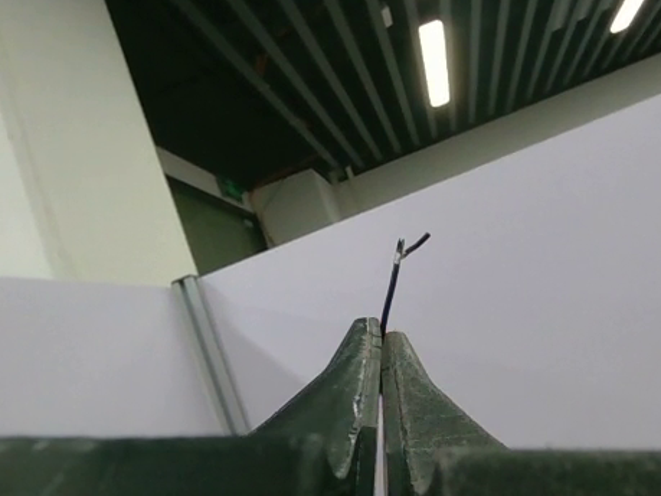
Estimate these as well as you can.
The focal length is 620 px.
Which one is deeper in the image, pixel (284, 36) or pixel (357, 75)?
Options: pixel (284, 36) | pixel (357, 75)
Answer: pixel (357, 75)
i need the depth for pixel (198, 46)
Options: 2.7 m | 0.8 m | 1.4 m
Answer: 2.7 m
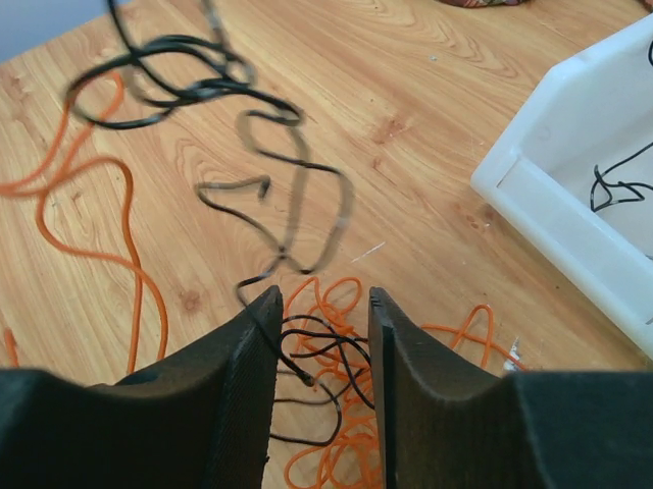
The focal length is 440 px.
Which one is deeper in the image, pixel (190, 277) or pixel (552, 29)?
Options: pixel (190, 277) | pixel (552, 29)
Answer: pixel (552, 29)
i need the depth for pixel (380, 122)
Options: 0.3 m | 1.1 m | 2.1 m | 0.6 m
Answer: 0.3 m
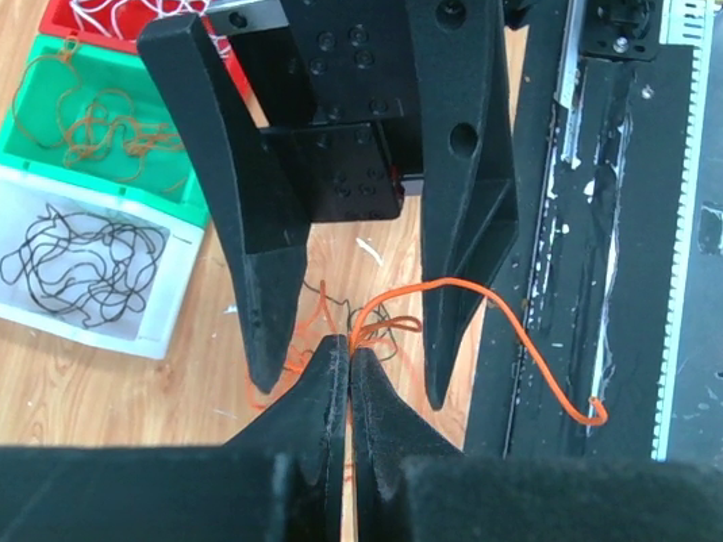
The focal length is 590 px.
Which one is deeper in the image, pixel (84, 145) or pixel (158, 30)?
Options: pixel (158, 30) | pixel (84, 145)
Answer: pixel (84, 145)
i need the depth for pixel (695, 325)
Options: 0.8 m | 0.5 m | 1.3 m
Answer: 0.5 m
